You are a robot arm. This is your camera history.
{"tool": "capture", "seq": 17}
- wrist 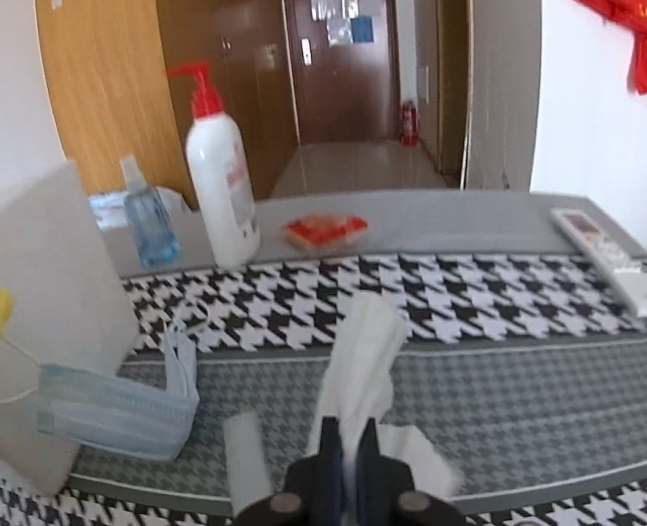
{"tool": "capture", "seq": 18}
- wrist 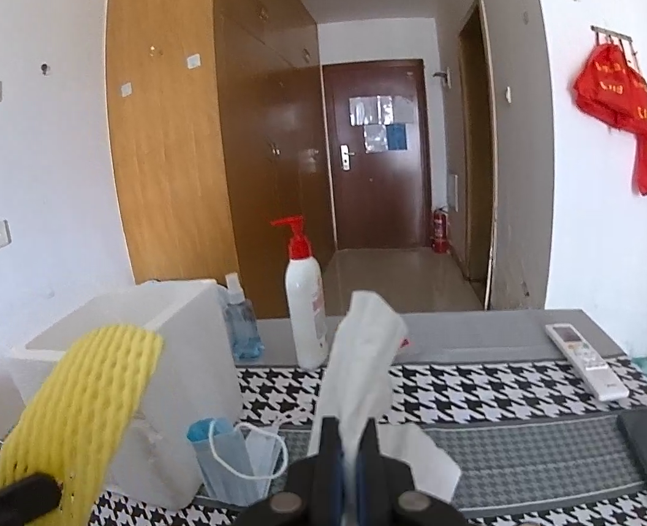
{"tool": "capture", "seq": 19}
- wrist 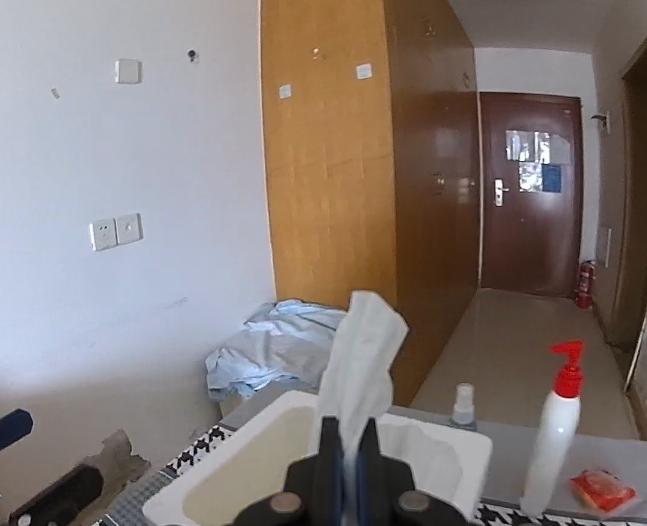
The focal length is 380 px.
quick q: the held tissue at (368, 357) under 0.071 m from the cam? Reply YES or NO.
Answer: NO
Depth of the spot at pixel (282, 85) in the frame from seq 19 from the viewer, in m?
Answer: 1.50
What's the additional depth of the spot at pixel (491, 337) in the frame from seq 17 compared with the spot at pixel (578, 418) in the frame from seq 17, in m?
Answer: 0.07
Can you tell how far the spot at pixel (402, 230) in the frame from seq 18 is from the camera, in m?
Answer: 3.94
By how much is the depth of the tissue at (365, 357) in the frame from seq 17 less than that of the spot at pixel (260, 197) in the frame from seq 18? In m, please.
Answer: 1.76
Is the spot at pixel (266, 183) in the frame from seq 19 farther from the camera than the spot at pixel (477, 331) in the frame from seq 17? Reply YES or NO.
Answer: YES
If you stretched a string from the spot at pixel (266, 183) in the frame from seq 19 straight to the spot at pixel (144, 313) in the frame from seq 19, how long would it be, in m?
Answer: 0.79
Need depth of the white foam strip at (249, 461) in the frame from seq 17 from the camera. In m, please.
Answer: 0.19
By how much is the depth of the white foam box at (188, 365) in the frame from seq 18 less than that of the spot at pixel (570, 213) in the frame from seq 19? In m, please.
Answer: 2.74
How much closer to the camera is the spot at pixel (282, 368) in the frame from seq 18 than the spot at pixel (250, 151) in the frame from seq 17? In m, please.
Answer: 1.70
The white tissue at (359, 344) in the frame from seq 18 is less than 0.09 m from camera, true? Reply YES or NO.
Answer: NO
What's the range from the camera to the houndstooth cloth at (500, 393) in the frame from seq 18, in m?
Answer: 0.38
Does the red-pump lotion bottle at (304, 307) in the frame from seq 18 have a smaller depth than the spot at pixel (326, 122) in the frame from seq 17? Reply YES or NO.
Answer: YES
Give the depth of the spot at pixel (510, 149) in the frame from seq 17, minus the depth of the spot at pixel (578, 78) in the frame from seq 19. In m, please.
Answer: -1.38
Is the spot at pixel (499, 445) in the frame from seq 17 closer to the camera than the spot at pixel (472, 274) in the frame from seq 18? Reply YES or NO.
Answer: YES
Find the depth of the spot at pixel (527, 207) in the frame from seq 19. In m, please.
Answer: 3.27
